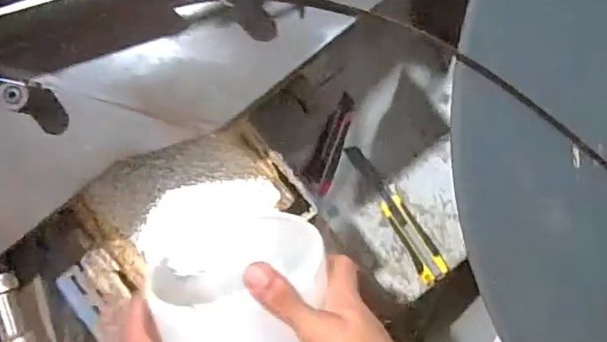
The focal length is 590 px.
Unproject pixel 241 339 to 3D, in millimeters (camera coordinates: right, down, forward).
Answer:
(-45, 124, 447)

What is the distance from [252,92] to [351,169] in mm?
335

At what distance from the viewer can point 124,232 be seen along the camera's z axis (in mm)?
604

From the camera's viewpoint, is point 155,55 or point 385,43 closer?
point 155,55

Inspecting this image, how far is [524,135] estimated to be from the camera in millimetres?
502

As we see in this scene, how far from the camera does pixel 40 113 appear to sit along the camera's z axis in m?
0.509

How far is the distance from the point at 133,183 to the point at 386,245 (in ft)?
1.224

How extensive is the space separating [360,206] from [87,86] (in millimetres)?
431

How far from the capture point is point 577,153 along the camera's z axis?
49.9 centimetres

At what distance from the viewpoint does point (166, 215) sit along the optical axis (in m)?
0.596

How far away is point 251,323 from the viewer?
451 mm

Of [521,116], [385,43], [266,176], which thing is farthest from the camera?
[385,43]

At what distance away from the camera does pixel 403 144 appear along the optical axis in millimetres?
828

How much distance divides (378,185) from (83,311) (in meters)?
0.411

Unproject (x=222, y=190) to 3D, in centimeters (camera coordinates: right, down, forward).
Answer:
(-8.0, 1.9, 59.4)

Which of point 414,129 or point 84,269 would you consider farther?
point 414,129

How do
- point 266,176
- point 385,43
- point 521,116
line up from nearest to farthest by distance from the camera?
point 521,116 < point 266,176 < point 385,43

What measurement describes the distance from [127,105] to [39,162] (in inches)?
3.47

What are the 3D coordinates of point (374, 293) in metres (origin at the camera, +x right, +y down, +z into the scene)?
(0.099, 0.169, 0.826)

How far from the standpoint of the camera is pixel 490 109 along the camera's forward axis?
497mm

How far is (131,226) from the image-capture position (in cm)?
60.6

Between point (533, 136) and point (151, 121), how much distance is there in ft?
1.084

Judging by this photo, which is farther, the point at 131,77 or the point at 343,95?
the point at 343,95
